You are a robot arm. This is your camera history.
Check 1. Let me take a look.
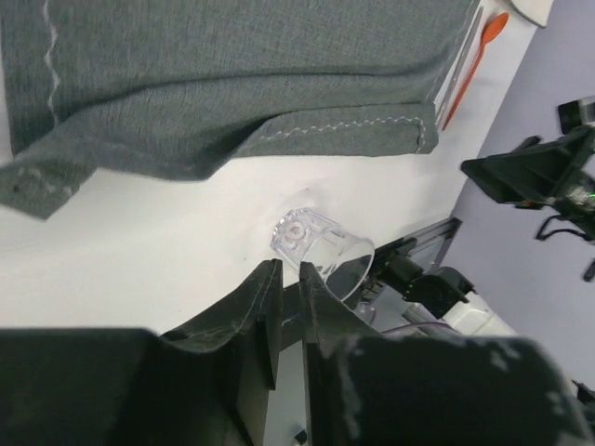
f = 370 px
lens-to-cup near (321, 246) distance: 0.401 metres
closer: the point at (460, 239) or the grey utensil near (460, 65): the grey utensil near (460, 65)
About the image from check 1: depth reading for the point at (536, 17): 0.585 metres
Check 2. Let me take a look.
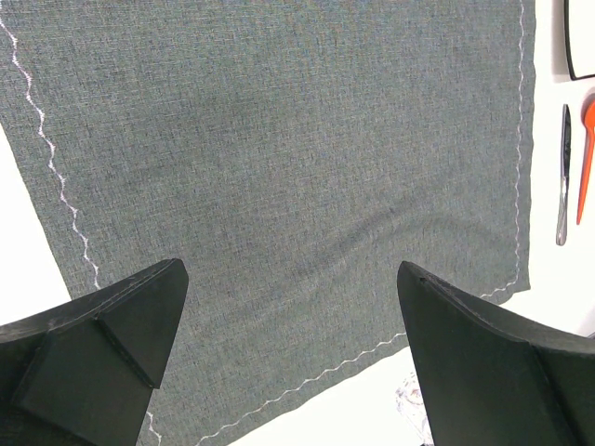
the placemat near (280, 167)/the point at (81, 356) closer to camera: the point at (81, 356)
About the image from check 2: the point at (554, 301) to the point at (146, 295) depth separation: 0.411 metres
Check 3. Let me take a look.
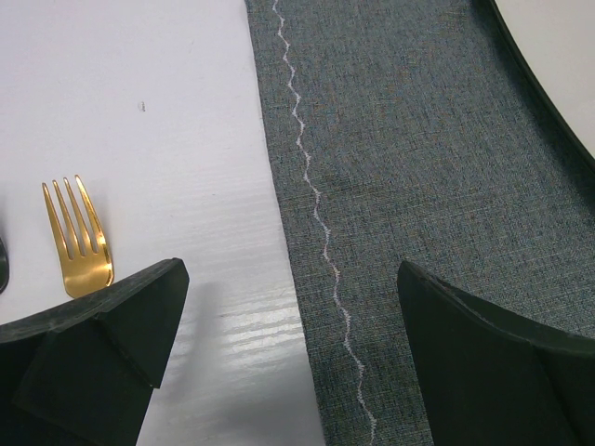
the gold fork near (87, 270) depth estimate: 0.175 metres
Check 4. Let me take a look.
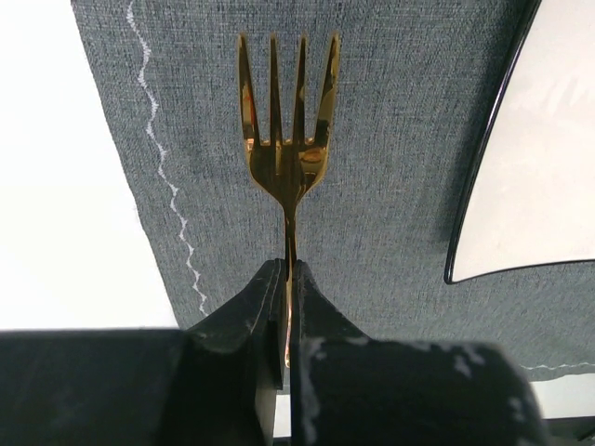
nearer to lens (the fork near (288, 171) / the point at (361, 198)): the fork near (288, 171)
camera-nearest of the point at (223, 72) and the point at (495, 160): the point at (223, 72)
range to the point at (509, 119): 0.154 metres
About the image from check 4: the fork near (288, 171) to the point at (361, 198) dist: 0.085 metres
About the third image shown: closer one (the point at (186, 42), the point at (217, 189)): the point at (217, 189)
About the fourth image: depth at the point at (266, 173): 0.111 metres
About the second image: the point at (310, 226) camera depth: 0.330 metres
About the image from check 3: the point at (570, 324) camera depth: 0.173 metres
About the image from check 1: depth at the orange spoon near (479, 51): 0.540 metres
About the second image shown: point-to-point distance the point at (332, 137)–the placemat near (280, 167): 0.056 metres
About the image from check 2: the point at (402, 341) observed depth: 0.409 metres
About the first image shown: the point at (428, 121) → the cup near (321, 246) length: 0.262 metres
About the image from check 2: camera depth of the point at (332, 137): 0.321 metres
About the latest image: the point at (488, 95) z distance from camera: 0.152 metres
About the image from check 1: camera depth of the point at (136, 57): 0.219 metres
